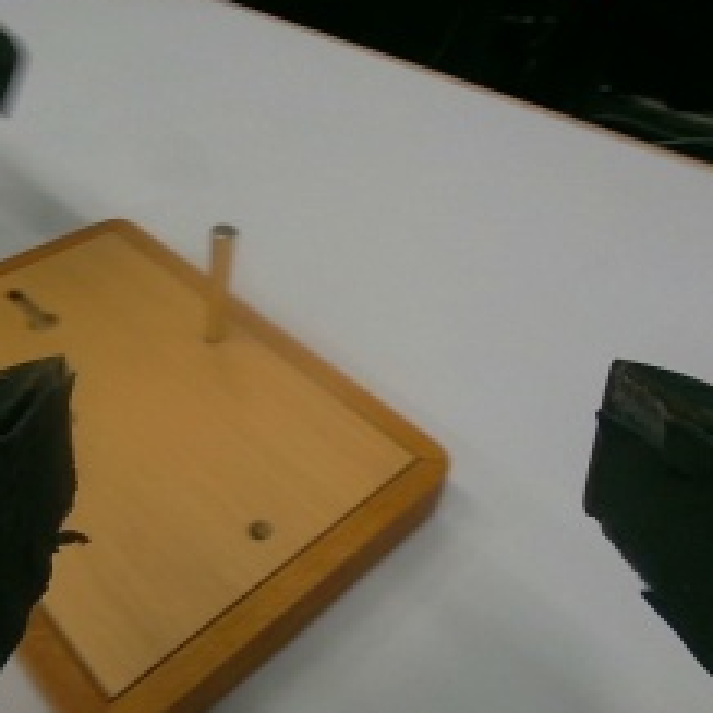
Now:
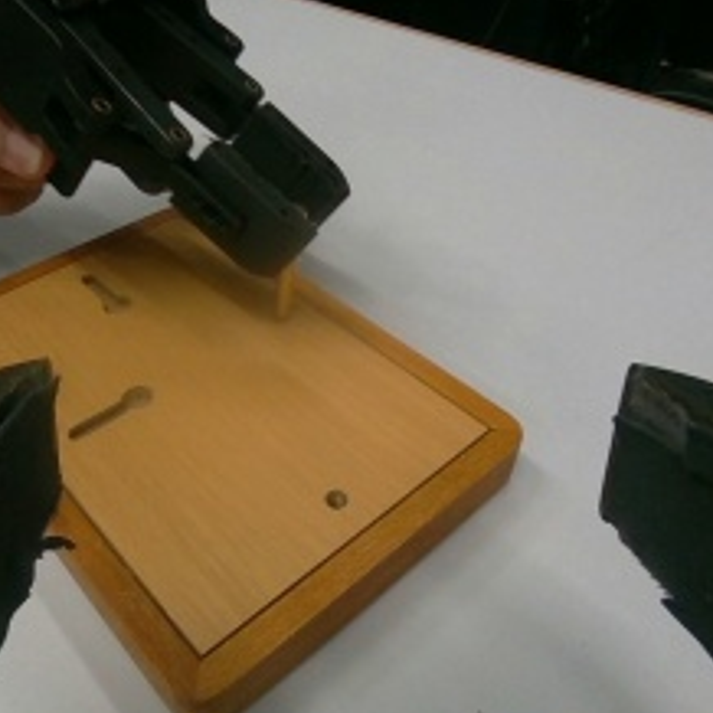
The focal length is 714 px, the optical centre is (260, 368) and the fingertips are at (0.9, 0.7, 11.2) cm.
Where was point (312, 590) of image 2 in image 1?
[230, 626]
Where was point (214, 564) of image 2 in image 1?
[129, 599]
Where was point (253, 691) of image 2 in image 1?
out of view
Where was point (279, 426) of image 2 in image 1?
[205, 453]
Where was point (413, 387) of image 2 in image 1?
[342, 414]
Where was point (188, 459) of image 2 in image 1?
[108, 487]
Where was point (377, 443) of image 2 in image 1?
[304, 471]
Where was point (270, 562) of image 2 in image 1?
[188, 597]
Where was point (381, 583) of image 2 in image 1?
[301, 619]
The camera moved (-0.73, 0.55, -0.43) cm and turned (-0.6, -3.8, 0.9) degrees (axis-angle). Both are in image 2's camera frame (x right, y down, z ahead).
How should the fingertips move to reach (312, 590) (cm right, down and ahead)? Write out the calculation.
Match in image 1: (230, 626)
Lens distortion: small
With the camera's turn undone = (230, 626) rotated by (0.6, 3.8, -0.9) degrees = (281, 618)
Parallax in x = 281 − 312 = -31 px
Pixels from centre = 281 − 260 = 21 px
Depth = (focal length × move right − pixels from centre × move ahead) ÷ parallax = (714 × (-0.73) − 21 × (-0.43)) ÷ (-31) = (-521.22 − (-9.03)) ÷ (-31) = -512.19 ÷ (-31) = 16.5 cm
Right of the camera = (x − centre x) × depth ÷ focal length = (312 − 260) × 16.5 ÷ 714 = 1.2 cm
Down from the camera = (y − centre y) × depth ÷ focal length = (590 − 368) × 16.5 ÷ 714 = 5.1 cm
From the fingertips = (right, down, depth) − fingertips = (1.2, 5.1, 16.5) − (0.9, 0.7, 11.2) = (0.3, 4.4, 5.3) cm
Is that point where the fingertips would close? no
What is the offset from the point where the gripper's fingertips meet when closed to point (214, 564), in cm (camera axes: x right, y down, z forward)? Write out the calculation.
Match in image 1: (129, 599)
Lens distortion: small
With the camera's turn undone = (129, 599) rotated by (0.6, 3.8, -0.9) degrees = (181, 590)
Parallax in x = 181 − 214 = -33 px
Pixels from centre = 181 − 260 = -79 px
Depth = (focal length × move right − pixels from centre × move ahead) ÷ parallax = (714 × (-0.73) − (-79) × (-0.43)) ÷ (-33) = (-521.22 − 33.97) ÷ (-33) = -555.19 ÷ (-33) = 16.8 cm
Right of the camera = (x − centre x) × depth ÷ focal length = (214 − 260) × 16.8 ÷ 714 = -1.1 cm
Down from the camera = (y − centre y) × depth ÷ focal length = (564 − 368) × 16.8 ÷ 714 = 4.6 cm
From the fingertips = (right, down, depth) − fingertips = (-1.1, 4.6, 16.8) − (0.9, 0.7, 11.2) = (-2.0, 3.9, 5.6) cm
Is that point where the fingertips would close? no
